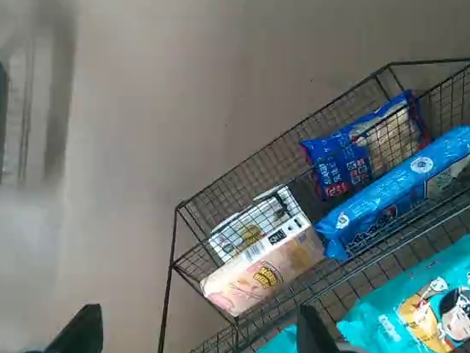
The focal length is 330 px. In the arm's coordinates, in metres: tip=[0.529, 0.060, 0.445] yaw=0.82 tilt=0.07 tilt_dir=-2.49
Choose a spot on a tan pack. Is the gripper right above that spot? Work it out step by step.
Tan pack: at (260, 260)
Going straight down, the gripper lands at: (233, 197)
Gap right in the picture: about 0.039 m
Gap up in the picture: about -0.052 m
Picture right, in the arm's axes = (cos(yaw), sin(yaw)) = (cos(0.82), sin(0.82)) = (0.682, 0.731)
Picture up, in the arm's axes = (-sin(yaw), cos(yaw)) = (-0.731, 0.682)
Move = gap right * picture right + gap up * picture up = 0.039 * (0.682, 0.731) + (-0.052) * (-0.731, 0.682) = (0.065, -0.007) m
New position = tip + move = (0.529, 0.060) + (0.065, -0.007) = (0.594, 0.053) m
Distance to move = sqrt(0.065^2 + (-0.007)^2) = 0.065 m
Lined up (within 0.02 m)? 0.065 >= 0.02, so no
